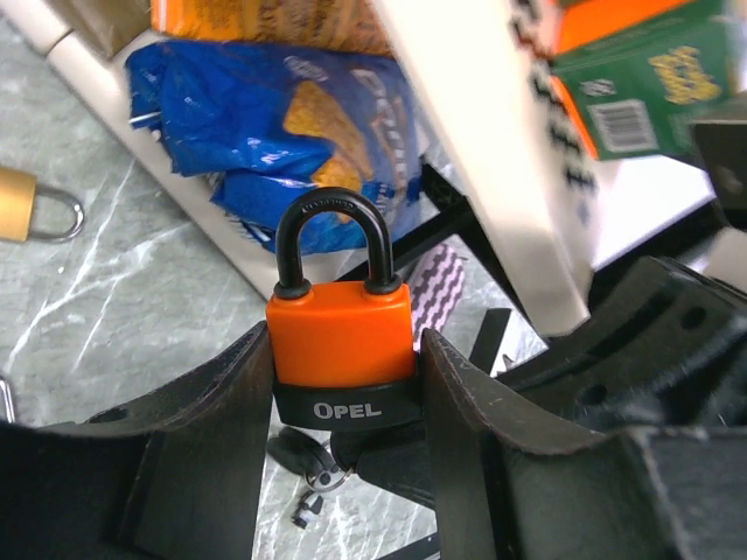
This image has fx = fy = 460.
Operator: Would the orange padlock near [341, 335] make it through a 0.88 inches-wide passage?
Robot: no
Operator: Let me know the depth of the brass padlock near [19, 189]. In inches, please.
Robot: roughly 9.3 inches
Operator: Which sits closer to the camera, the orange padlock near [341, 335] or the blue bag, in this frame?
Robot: the orange padlock
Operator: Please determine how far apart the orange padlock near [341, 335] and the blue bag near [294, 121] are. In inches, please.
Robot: roughly 6.3 inches
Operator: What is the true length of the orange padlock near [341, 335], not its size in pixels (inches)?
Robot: roughly 2.7 inches
